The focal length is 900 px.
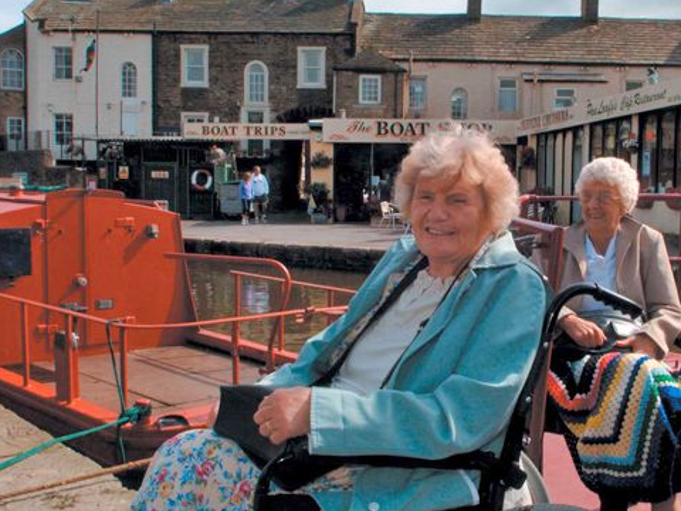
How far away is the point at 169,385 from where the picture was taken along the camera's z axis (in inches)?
271

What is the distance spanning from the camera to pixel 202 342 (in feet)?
26.8

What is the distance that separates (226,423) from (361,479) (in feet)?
1.54

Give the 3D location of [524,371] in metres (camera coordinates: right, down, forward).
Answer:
(0.43, 0.27, 2.07)

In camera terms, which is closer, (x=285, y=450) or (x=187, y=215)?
(x=285, y=450)

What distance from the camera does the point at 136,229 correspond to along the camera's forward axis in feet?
25.7

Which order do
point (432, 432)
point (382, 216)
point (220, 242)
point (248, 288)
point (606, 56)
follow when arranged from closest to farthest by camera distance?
point (432, 432) → point (248, 288) → point (220, 242) → point (382, 216) → point (606, 56)

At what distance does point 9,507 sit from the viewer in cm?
388

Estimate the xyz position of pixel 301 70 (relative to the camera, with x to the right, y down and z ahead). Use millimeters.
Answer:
(-1488, -7152, 34775)

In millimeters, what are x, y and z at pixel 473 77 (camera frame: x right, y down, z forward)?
(5008, -6733, 33476)

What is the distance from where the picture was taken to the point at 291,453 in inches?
80.8

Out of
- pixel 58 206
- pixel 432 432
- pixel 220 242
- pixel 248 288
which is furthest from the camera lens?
pixel 220 242

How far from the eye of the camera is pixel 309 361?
263cm

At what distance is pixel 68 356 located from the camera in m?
6.16

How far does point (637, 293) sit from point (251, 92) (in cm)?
3290

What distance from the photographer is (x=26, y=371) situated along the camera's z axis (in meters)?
6.58

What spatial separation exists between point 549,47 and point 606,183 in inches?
1267

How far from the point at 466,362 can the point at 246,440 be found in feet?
1.96

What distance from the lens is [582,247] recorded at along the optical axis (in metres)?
3.31

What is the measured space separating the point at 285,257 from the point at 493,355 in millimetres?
16606

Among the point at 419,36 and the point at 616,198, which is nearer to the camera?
the point at 616,198

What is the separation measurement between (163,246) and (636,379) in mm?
6307

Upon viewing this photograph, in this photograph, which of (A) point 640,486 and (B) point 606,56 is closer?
(A) point 640,486
